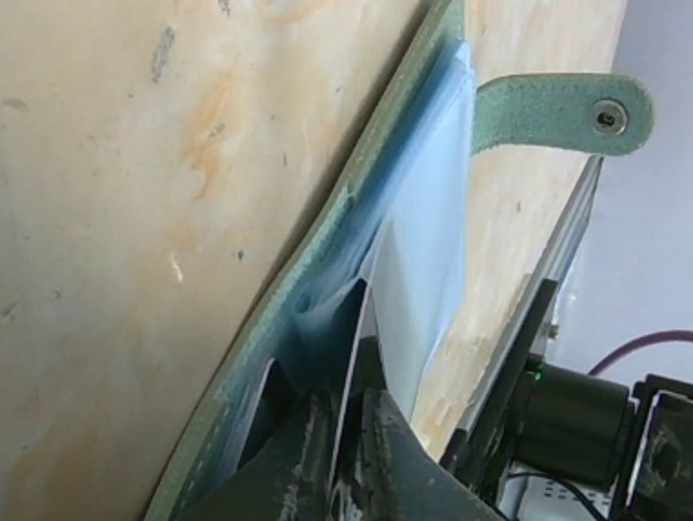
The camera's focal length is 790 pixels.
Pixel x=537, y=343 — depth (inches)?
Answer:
~18.8 in.
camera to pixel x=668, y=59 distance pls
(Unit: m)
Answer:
~0.636 m.
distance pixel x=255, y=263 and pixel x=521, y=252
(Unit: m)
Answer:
~0.294 m.
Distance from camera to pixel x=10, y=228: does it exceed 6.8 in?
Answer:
No.
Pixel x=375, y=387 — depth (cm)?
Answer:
~15.9 cm.
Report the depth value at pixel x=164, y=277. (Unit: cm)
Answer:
~9.9 cm.
